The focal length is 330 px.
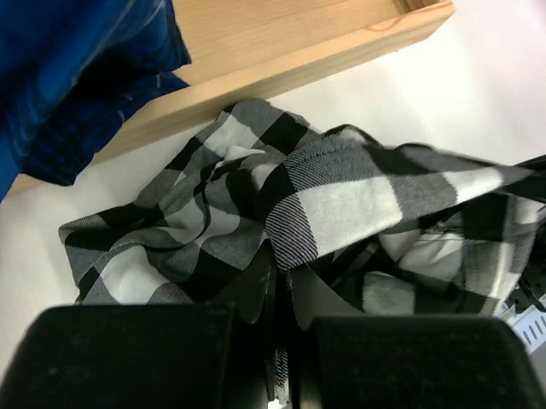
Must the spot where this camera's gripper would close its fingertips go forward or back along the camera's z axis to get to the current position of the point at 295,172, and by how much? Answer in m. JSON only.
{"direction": "back", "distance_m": 0.022}

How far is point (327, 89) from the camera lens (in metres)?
0.379

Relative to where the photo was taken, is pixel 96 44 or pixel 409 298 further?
pixel 409 298

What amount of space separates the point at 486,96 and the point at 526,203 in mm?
307

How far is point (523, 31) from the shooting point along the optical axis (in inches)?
18.57

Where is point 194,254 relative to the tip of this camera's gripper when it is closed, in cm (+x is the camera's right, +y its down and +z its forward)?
(-5.3, 1.2, 5.9)

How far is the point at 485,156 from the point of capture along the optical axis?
1.376ft

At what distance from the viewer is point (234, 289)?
0.090 meters

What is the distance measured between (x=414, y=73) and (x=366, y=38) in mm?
107

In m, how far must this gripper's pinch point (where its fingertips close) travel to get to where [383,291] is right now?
0.127

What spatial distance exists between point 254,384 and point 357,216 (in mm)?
73

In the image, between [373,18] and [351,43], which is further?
[373,18]

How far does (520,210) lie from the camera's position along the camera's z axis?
7.95 inches

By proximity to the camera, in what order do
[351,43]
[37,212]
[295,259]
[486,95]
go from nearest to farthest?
[295,259], [37,212], [351,43], [486,95]

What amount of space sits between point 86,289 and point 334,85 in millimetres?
318

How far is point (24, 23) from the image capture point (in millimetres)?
69

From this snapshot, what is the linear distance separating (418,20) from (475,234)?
26.7cm

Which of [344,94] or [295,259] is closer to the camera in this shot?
[295,259]

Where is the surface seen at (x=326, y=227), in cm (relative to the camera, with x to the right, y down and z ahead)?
(1.7, 0.8, 11.6)

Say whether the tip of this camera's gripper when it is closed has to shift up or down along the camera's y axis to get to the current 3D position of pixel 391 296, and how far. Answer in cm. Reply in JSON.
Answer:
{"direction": "down", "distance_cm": 4.7}

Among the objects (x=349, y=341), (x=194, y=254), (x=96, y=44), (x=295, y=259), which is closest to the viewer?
(x=349, y=341)

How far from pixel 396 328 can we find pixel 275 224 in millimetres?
86

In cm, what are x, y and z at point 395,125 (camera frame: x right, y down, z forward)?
(14.0, -9.4, 39.4)

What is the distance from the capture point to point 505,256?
0.209 metres

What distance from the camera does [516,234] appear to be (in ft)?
0.675

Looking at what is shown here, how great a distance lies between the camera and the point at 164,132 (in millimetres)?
313

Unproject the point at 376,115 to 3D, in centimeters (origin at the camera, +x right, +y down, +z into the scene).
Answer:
(11.6, -10.5, 39.0)
